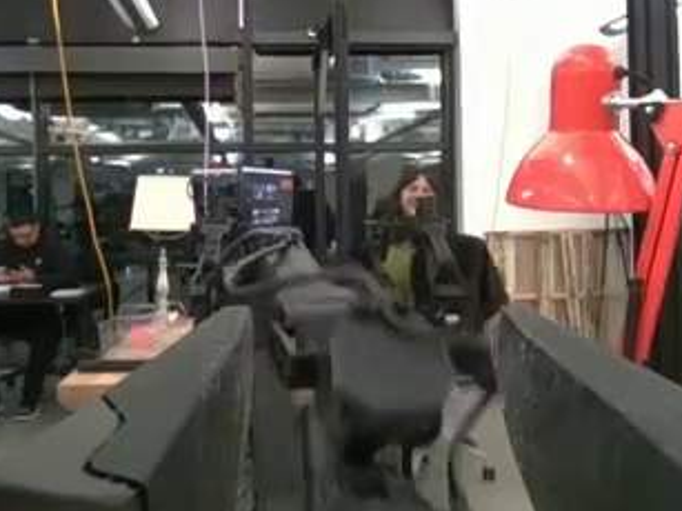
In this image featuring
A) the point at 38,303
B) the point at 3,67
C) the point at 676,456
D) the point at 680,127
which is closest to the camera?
the point at 676,456

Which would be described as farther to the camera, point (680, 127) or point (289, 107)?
point (289, 107)

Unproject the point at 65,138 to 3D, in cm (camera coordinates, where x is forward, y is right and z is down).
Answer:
(487.6, -191.6, -81.3)

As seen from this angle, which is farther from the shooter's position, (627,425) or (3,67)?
(3,67)

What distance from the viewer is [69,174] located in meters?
4.88

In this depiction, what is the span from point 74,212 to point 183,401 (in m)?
5.07

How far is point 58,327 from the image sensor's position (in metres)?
4.14

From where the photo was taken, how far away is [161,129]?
4.97 m

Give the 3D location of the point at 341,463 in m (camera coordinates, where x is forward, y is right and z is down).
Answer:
(0.355, -0.001, 0.100)

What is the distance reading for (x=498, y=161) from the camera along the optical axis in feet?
16.69

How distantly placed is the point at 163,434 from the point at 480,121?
5.22 metres

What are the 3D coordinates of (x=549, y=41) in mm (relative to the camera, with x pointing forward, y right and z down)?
(5008, 1458, -1508)

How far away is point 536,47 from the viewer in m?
5.01

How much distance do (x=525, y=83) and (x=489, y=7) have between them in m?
0.60

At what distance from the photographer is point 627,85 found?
1.982 feet

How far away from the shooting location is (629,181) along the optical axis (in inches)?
22.54

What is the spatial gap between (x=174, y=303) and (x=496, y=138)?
3.10 meters

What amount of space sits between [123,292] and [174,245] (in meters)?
1.09

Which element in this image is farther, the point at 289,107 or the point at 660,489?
the point at 289,107

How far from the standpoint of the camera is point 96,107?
4909 mm

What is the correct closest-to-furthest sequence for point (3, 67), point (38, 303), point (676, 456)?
point (676, 456) < point (38, 303) < point (3, 67)

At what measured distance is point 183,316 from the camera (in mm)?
2594

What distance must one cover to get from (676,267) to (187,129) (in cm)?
465.8
